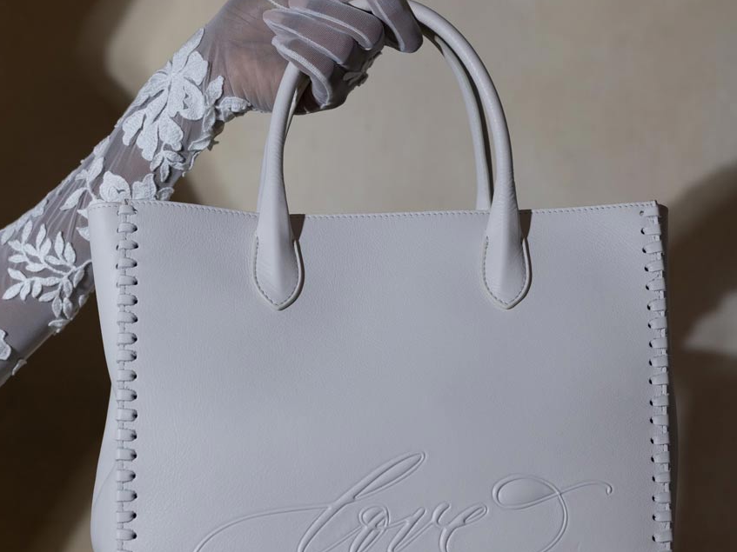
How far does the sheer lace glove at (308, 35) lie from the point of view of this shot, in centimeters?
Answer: approx. 97.5 cm
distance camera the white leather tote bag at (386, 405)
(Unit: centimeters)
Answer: approx. 98.6 cm
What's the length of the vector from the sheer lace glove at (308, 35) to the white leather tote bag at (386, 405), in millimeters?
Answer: approx. 202 mm
